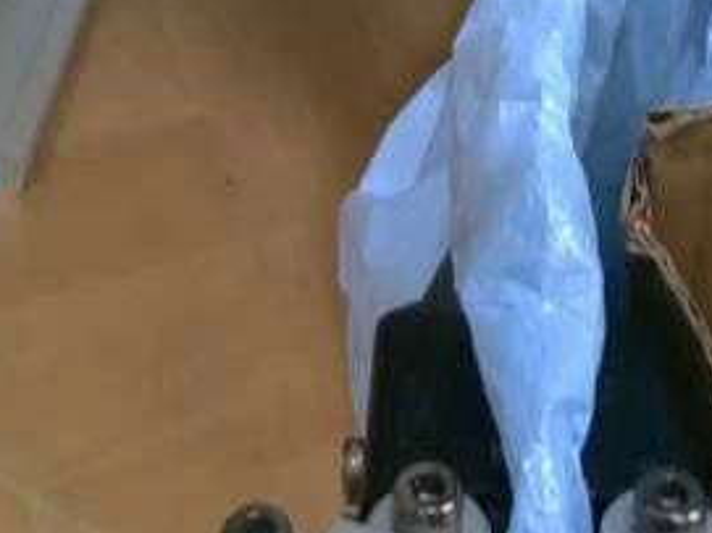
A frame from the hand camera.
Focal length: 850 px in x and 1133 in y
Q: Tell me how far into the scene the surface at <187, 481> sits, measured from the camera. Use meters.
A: The surface at <187, 481> sits about 0.893 m away.
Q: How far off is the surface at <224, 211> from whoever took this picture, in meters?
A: About 1.023 m.
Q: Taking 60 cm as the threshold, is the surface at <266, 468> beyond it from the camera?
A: Yep.
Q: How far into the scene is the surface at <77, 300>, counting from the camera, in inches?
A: I'd estimate 36.2 in.
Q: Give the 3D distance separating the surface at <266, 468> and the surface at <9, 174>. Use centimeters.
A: My estimate is 35.1 cm.
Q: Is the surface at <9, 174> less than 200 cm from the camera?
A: Yep.
